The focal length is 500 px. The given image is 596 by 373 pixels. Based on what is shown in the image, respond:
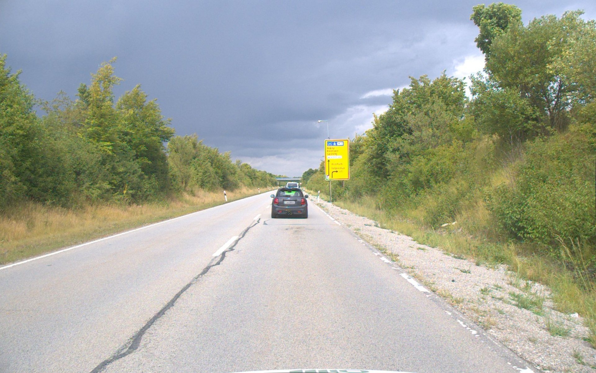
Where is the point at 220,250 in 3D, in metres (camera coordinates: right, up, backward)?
(-1.93, -1.49, -11.72)

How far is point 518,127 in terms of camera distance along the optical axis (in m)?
19.8

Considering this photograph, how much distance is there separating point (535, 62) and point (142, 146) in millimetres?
23724

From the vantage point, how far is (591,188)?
966cm

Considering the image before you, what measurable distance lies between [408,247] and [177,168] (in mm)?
43491

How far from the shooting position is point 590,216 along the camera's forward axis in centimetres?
966

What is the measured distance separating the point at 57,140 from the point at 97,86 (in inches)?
174

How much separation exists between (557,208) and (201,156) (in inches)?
2128

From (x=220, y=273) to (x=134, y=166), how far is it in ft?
78.9

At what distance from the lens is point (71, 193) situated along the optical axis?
2200 centimetres

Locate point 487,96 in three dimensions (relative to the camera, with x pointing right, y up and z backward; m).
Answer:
(7.55, 3.40, -20.52)

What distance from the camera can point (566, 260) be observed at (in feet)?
29.6

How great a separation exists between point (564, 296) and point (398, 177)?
23.1m

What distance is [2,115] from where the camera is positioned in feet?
57.8

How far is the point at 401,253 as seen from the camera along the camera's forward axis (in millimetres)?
11466

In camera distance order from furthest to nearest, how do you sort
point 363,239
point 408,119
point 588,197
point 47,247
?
point 408,119 → point 363,239 → point 47,247 → point 588,197

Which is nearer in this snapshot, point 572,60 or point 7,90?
point 572,60

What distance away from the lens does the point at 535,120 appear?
2085 cm

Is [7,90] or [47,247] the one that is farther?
[7,90]

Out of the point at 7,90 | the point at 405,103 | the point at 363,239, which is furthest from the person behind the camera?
the point at 405,103

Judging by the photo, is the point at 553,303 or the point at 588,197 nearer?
the point at 553,303

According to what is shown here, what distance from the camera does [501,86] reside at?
20843mm

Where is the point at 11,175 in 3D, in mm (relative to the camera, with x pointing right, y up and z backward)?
(-9254, 240, -15940)
